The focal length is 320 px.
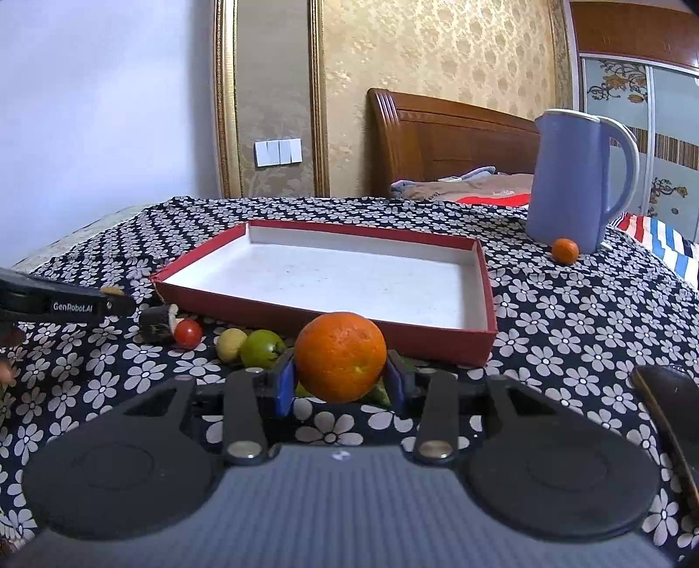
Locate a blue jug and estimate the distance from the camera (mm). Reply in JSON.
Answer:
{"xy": [577, 184], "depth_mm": 405}

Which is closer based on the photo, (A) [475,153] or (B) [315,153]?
(B) [315,153]

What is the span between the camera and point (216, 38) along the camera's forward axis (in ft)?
2.71

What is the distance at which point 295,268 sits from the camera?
1.281 ft

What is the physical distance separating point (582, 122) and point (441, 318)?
0.41 metres

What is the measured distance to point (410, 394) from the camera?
91mm

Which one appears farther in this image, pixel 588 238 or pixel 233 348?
pixel 588 238

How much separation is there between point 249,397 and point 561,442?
0.07 m

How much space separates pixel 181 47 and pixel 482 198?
1.26 metres

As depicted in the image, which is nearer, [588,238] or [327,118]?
[588,238]

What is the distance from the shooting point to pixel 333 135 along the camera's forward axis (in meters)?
1.23

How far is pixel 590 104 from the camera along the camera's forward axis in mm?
2298

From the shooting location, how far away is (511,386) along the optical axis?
7.7cm

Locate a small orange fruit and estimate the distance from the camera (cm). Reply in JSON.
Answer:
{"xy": [565, 251], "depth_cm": 38.3}

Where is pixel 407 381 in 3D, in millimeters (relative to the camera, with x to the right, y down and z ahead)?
(21, 33, 97)

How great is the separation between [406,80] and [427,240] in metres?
1.29

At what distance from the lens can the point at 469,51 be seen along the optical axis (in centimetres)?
142.4

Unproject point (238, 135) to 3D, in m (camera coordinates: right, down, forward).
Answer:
(-0.349, -0.490, 1.017)

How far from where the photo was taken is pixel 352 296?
0.33 meters
